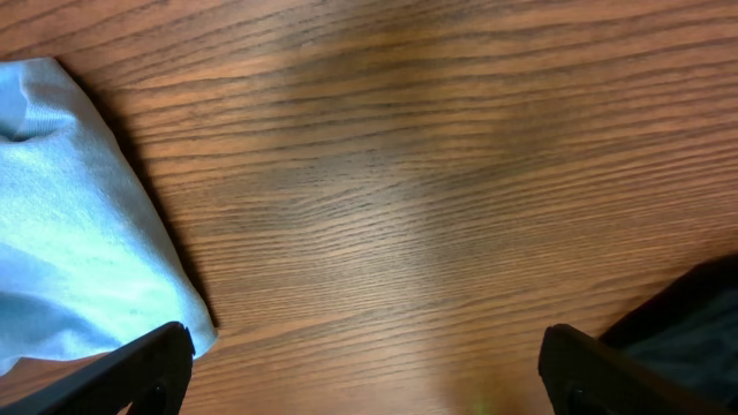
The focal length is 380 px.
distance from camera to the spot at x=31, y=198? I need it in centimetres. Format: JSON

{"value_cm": 16.8}

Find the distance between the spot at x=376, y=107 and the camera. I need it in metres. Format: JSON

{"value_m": 0.175}

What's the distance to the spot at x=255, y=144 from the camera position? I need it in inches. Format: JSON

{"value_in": 7.3}

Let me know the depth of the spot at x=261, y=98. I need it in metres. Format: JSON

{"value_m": 0.173}

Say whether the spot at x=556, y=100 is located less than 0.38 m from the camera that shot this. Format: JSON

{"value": true}

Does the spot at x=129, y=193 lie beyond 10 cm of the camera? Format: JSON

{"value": true}

